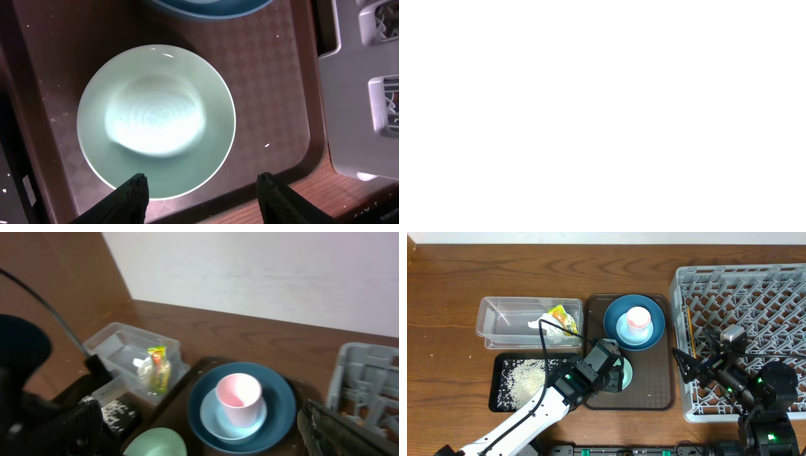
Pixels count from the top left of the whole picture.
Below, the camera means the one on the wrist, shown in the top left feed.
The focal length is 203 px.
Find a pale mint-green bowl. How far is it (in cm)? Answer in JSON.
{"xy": [155, 121], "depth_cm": 19.5}
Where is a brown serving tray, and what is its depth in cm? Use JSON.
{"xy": [273, 81], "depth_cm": 23.8}
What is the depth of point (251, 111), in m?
0.23
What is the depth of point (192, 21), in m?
0.20
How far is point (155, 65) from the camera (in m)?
0.18
